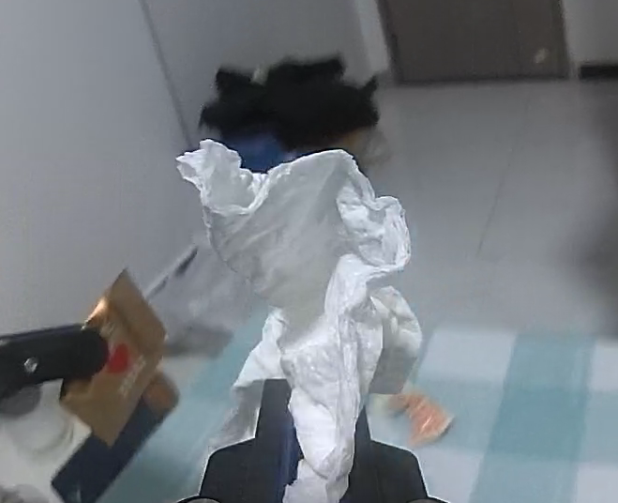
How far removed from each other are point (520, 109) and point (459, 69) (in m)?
0.530

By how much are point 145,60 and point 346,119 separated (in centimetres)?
56.5

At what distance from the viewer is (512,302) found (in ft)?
3.834

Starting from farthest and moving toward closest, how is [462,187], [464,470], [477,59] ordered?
[477,59] > [462,187] > [464,470]

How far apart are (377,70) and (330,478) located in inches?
107.94

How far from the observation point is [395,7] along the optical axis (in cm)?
248.8

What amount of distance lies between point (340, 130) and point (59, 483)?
1.143 meters

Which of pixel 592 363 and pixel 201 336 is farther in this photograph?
pixel 201 336

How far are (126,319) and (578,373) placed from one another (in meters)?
0.362

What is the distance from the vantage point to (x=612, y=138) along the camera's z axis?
1.709m

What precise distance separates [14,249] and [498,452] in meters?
1.011

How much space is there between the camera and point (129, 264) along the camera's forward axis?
4.447 feet

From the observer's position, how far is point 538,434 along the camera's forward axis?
39.2 centimetres

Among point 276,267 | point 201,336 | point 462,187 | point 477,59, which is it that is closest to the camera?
point 276,267

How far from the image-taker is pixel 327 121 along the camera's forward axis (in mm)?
1488

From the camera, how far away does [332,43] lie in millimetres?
2286

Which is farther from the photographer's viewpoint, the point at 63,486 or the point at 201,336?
the point at 201,336

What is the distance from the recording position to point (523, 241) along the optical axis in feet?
4.421

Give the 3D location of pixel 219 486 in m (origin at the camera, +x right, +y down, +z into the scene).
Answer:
(-0.015, 0.038, 0.088)

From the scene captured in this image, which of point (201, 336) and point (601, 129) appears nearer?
point (201, 336)

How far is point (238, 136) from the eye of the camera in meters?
1.448

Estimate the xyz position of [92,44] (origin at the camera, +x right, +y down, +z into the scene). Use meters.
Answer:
(-0.499, -0.475, 1.211)

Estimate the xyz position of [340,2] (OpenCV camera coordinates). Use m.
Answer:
(0.137, -1.080, 2.354)
